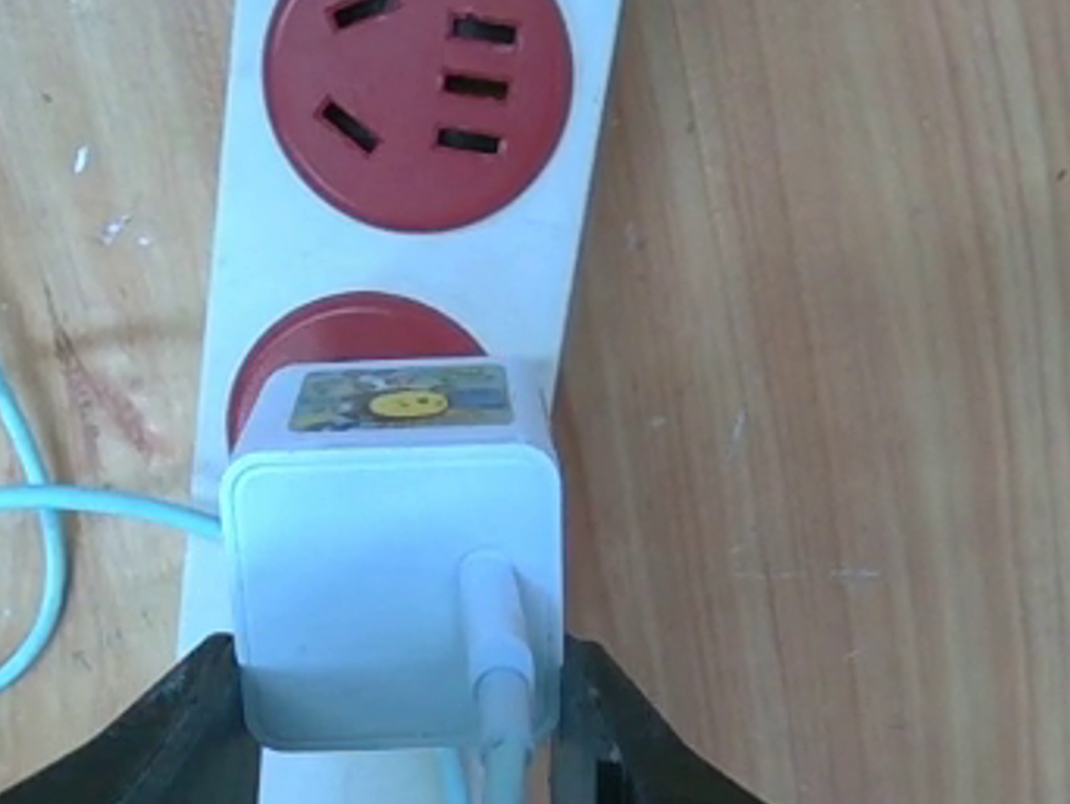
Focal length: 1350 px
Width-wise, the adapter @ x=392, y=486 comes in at 1.2 inches.
